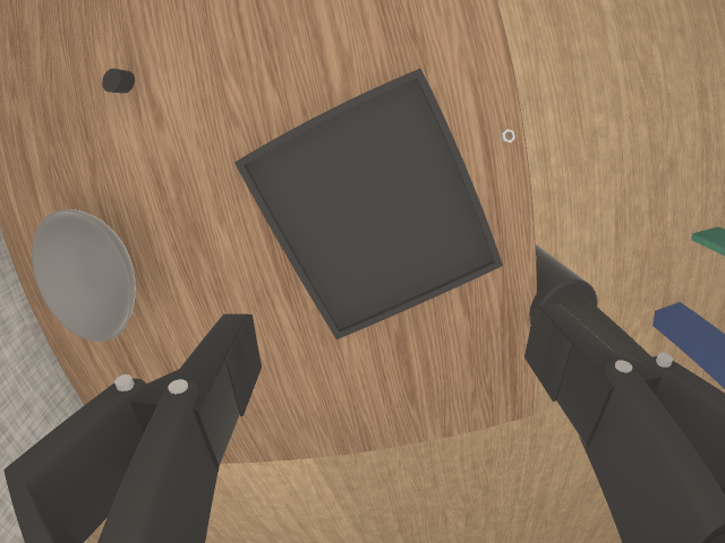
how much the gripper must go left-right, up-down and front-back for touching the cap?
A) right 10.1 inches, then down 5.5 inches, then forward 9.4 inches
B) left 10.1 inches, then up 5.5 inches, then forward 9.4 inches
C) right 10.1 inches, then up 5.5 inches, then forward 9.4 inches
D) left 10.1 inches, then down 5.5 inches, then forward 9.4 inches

B

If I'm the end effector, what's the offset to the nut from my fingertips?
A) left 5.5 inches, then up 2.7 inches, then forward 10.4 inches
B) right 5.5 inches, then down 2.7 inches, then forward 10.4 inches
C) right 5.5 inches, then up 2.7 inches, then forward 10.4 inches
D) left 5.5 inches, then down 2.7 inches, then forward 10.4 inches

C

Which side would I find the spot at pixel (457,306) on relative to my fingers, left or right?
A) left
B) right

B

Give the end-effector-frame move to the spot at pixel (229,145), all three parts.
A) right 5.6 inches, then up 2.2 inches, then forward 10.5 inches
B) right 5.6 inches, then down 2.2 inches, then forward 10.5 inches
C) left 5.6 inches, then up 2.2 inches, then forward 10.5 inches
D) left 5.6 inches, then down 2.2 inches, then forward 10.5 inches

C

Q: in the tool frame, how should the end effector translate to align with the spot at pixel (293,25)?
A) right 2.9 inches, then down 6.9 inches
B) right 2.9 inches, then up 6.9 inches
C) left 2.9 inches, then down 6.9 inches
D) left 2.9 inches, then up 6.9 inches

D

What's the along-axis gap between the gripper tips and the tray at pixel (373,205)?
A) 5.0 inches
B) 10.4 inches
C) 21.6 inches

B

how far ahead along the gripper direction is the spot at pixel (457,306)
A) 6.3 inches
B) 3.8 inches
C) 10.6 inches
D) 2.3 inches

C

